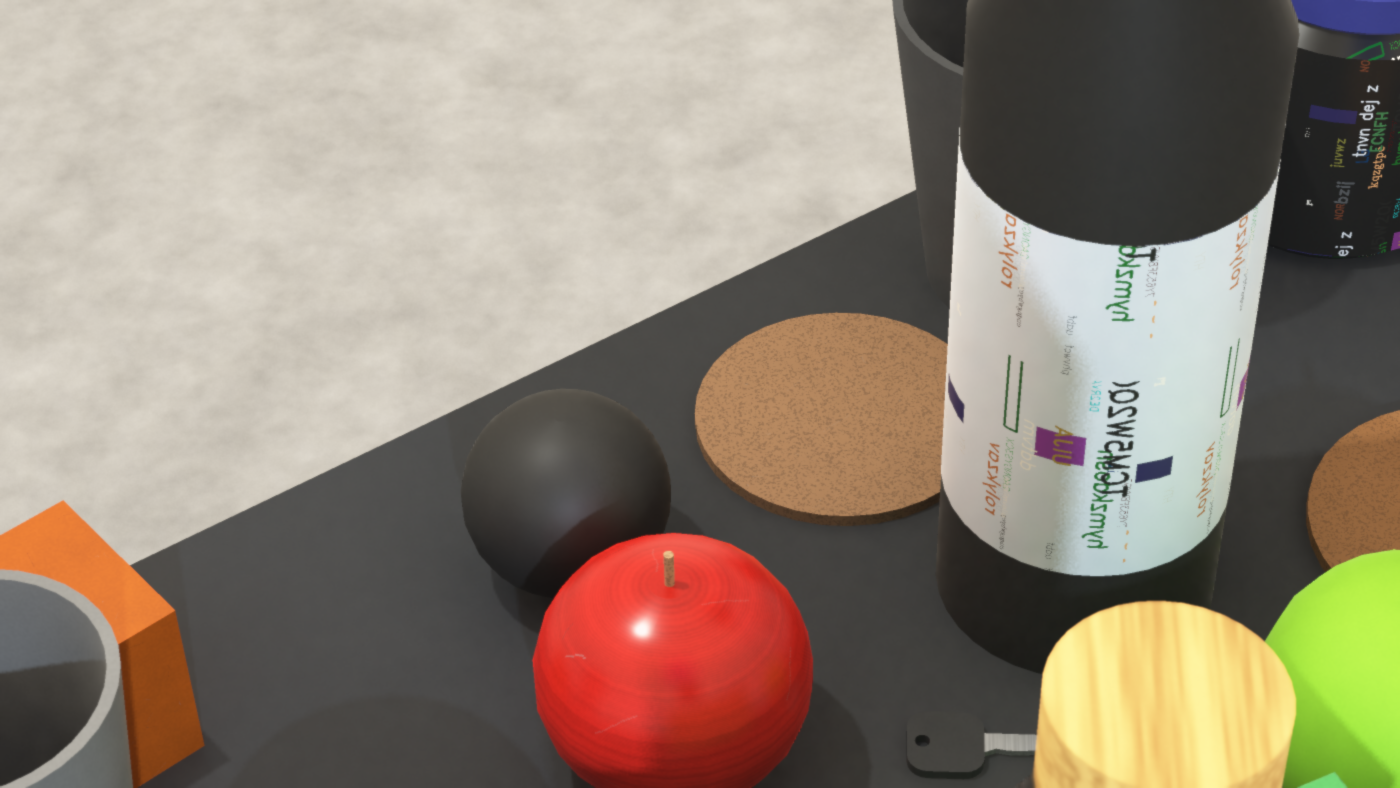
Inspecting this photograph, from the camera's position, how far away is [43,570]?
2.334 ft

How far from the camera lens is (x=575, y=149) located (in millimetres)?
2324

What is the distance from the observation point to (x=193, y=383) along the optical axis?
2.126 m

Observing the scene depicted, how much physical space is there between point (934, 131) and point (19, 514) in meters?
1.356

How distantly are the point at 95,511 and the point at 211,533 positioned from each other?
50.08 inches

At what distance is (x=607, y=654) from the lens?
67.9cm

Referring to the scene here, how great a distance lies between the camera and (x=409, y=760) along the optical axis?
0.731m

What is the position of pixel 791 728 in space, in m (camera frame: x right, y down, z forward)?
(0.023, 0.082, 0.695)

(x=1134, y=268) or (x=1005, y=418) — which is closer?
(x=1134, y=268)

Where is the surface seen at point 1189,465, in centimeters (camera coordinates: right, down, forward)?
(12.2, 1.8, 70.1)

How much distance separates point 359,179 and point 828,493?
1553 mm

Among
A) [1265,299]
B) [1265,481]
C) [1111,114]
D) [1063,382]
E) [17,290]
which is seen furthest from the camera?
[17,290]

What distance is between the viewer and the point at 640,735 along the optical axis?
2.220ft

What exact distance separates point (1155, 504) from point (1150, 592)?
0.109 ft

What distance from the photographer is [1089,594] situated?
72.5cm

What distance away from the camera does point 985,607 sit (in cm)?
74.5

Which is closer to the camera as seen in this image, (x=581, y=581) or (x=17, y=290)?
(x=581, y=581)

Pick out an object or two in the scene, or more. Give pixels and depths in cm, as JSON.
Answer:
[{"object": "coaster", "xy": [828, 418], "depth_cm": 81.6}]
